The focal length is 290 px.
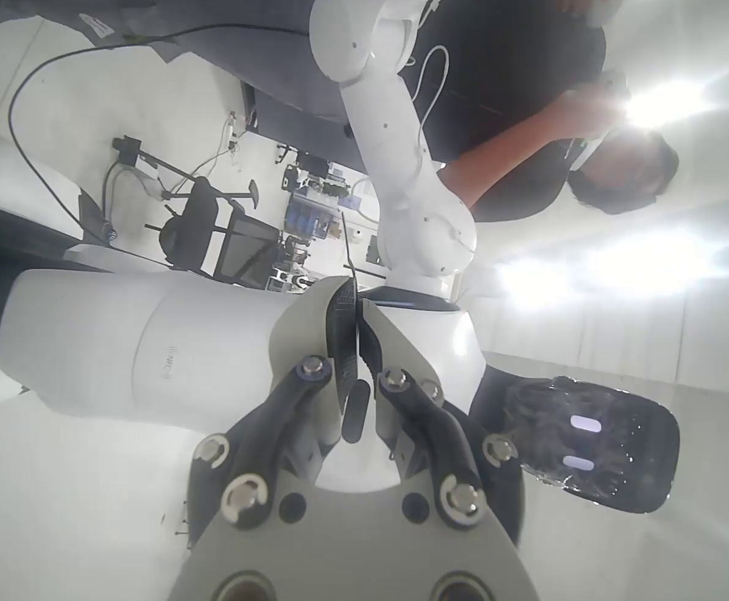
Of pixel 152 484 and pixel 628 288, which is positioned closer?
pixel 152 484

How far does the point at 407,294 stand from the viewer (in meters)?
0.395

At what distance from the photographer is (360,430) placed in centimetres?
30.6

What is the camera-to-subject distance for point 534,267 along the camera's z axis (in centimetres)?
494.0

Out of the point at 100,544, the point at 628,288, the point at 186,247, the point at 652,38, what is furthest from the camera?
the point at 628,288

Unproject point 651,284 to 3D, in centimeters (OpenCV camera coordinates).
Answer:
(431.8, -24.5, 417.3)

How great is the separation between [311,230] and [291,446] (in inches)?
215.26

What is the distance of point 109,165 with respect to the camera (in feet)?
3.685

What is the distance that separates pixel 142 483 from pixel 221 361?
9.263ft

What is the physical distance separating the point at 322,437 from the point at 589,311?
5747 mm

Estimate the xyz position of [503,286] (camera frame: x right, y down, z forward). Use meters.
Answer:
(2.492, -0.245, 5.223)

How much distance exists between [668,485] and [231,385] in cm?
54.1

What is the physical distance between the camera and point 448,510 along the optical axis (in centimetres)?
5.6

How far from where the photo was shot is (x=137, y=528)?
2181 millimetres

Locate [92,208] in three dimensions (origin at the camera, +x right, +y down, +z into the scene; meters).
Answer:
(-0.737, -0.251, 0.742)

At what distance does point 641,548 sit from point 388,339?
4.332m

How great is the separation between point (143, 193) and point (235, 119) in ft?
4.873

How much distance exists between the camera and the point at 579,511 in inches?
117.32

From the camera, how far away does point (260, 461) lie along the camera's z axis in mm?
62

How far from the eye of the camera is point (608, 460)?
1.120 feet

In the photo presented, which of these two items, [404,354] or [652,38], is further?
[652,38]

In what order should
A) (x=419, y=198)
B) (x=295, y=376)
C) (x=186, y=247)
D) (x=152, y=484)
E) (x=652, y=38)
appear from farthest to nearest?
(x=652, y=38), (x=152, y=484), (x=186, y=247), (x=419, y=198), (x=295, y=376)

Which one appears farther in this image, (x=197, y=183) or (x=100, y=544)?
(x=100, y=544)
